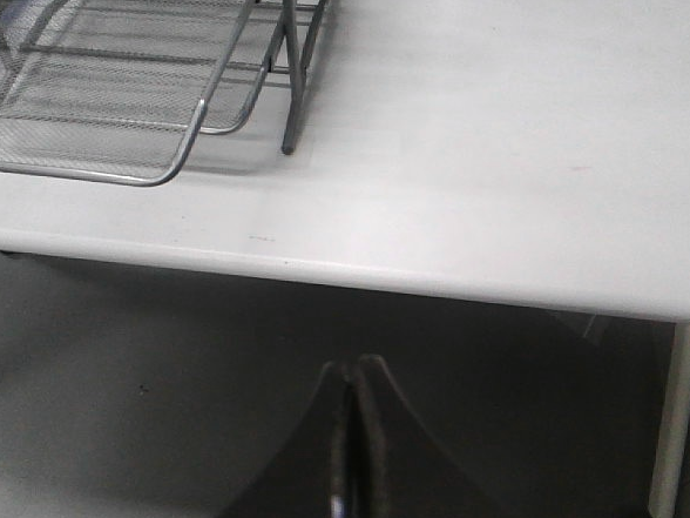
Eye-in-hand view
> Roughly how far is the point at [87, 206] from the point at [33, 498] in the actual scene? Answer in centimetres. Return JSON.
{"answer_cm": 86.6}
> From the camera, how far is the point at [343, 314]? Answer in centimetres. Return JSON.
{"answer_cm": 123.9}
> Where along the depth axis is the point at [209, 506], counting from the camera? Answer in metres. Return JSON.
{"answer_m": 1.060}
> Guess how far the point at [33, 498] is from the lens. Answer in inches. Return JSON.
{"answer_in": 42.9}
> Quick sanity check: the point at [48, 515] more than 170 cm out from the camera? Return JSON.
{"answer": false}
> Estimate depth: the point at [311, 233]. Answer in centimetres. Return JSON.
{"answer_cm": 44.9}
